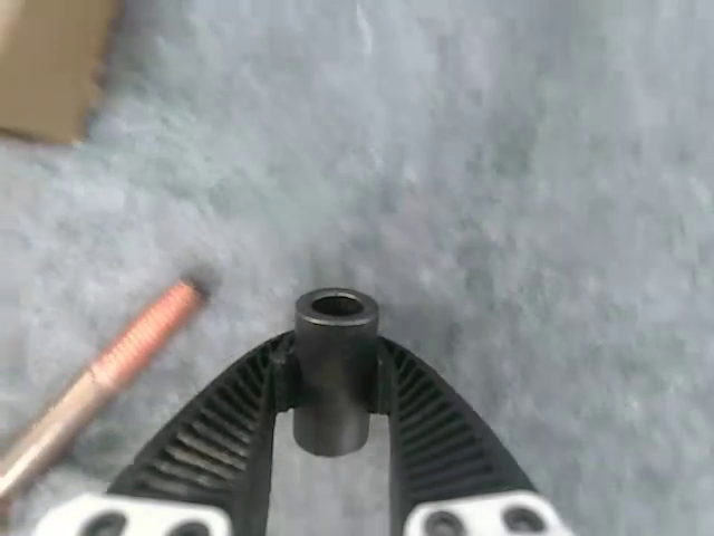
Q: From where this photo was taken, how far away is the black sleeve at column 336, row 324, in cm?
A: 11
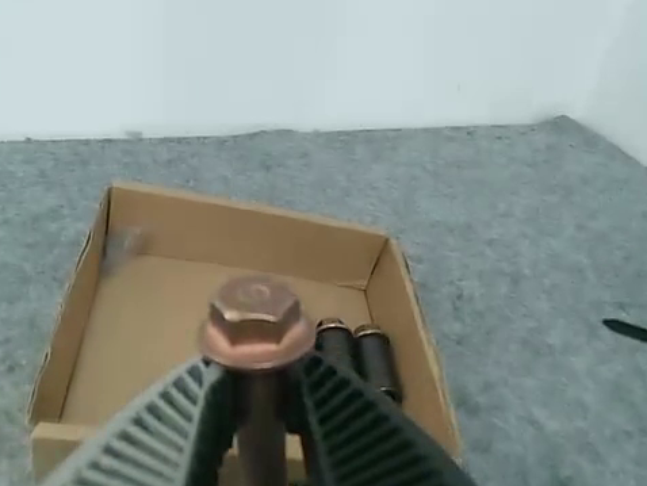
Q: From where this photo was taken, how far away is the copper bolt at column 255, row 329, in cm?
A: 11
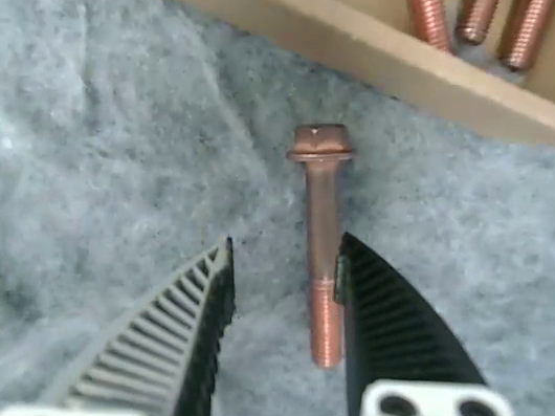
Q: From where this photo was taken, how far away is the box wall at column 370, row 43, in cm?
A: 11
